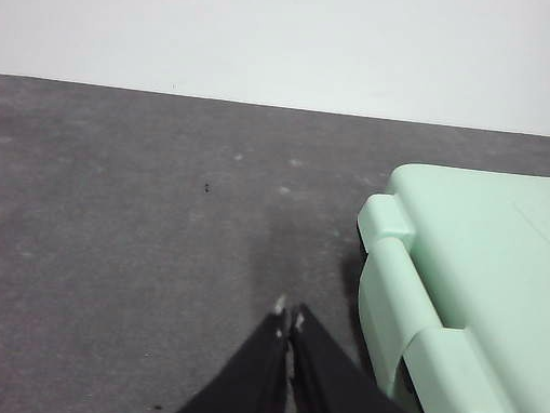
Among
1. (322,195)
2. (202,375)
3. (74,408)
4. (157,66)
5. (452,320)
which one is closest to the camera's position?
(452,320)

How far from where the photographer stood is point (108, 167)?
0.479 meters

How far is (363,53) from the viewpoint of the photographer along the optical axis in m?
0.679

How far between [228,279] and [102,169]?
0.651 ft

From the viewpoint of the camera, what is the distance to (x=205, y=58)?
67.4 centimetres

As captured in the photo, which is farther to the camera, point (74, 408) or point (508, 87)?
point (508, 87)

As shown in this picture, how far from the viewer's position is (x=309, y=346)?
0.095m

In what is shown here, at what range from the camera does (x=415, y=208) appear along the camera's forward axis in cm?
29.9

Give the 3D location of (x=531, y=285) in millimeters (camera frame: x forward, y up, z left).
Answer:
(234, -38, -123)

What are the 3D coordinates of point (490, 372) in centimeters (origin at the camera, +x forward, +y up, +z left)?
(19.0, -6.5, -8.4)

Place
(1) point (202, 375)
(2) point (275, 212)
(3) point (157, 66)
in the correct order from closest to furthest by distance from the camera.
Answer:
(1) point (202, 375) → (2) point (275, 212) → (3) point (157, 66)

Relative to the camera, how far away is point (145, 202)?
42.9 centimetres

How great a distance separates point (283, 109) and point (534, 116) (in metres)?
0.384

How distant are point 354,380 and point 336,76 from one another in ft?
2.143

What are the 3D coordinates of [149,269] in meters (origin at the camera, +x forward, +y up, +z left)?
(0.349, -0.045, 0.088)

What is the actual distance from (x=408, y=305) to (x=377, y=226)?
0.221 feet

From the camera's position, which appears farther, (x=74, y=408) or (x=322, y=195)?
(x=322, y=195)

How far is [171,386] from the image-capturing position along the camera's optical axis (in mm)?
267

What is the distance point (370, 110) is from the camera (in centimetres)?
72.5

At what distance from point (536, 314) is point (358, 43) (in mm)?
531

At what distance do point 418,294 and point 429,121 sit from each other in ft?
1.814

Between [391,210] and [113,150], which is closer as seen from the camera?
[391,210]

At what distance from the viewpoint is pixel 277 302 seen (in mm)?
336
